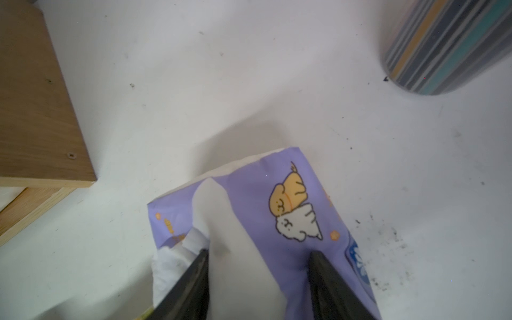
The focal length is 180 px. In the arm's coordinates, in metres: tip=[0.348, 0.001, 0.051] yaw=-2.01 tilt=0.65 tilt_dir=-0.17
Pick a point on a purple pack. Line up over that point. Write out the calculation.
Purple pack: pixel (291, 199)
Where the gripper would land: (269, 238)
Gap right in the image ≈ 0.019 m
Gap up in the image ≈ 0.031 m
Image right, in the arm's axes = (cos(yaw), sin(yaw)) = (cos(-2.01), sin(-2.01)) = (-0.425, -0.905)
Image up, in the arm's axes = (-sin(yaw), cos(yaw)) = (0.905, -0.425)
Move = gap right × image right + gap up × image up = 0.019 × (-0.425, -0.905) + 0.031 × (0.905, -0.425) = (0.020, -0.030) m
New position = tip + move = (0.348, 0.001) + (0.020, -0.030) = (0.368, -0.029) m
Distance to move = √(0.020² + (-0.030)²) = 0.036 m
Lined up to begin with (within 0.02 m)? 0.036 ≥ 0.02, so no
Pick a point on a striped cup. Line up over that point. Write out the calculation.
Striped cup: pixel (443, 47)
Where the gripper would land: (269, 238)
Gap right in the image ≈ 0.104 m
Gap up in the image ≈ 0.110 m
Image right, in the arm's axes = (cos(yaw), sin(yaw)) = (cos(-2.01), sin(-2.01)) = (-0.425, -0.905)
Image up, in the arm's axes = (-sin(yaw), cos(yaw)) = (0.905, -0.425)
Move = gap right × image right + gap up × image up = 0.104 × (-0.425, -0.905) + 0.110 × (0.905, -0.425) = (0.055, -0.141) m
New position = tip + move = (0.348, 0.001) + (0.055, -0.141) = (0.403, -0.140) m
Distance to move = √(0.055² + (-0.141)²) = 0.151 m
Lined up to begin with (within 0.02 m)? 0.151 ≥ 0.02, so no
